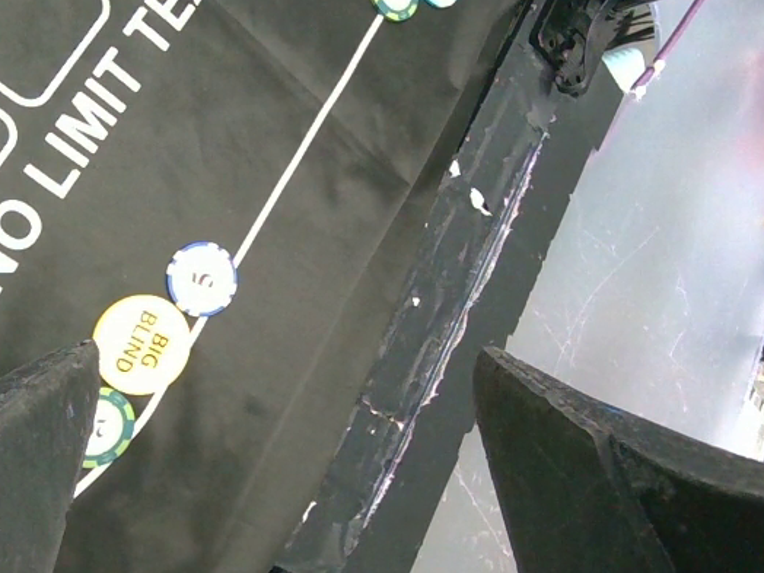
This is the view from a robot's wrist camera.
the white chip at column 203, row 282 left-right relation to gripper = Left.
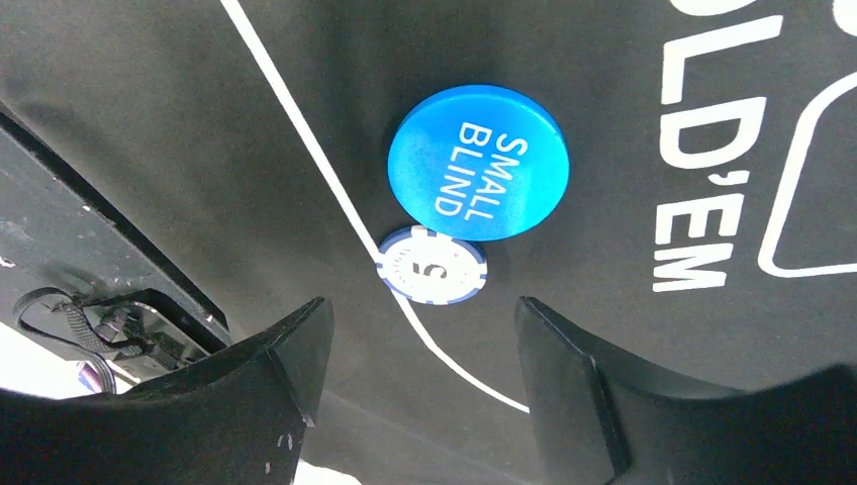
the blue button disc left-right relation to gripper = Right.
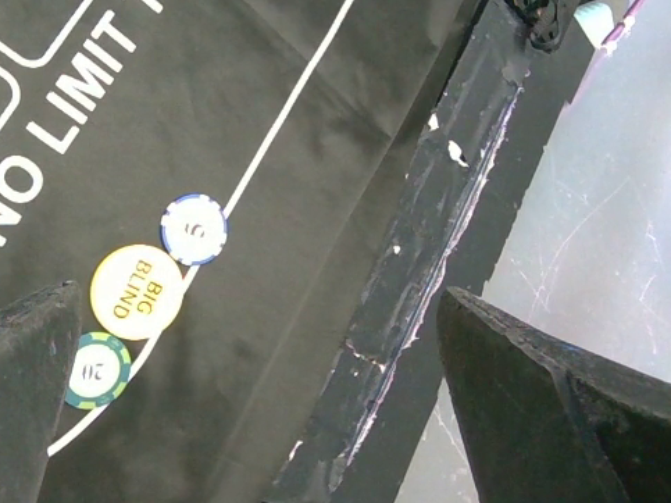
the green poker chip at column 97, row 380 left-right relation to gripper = Left.
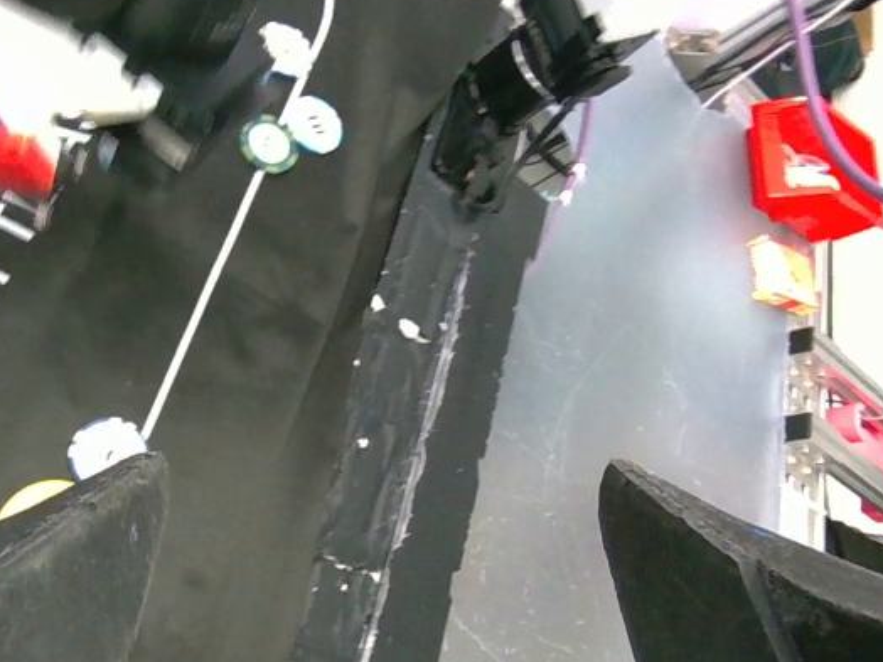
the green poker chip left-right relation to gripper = Left.
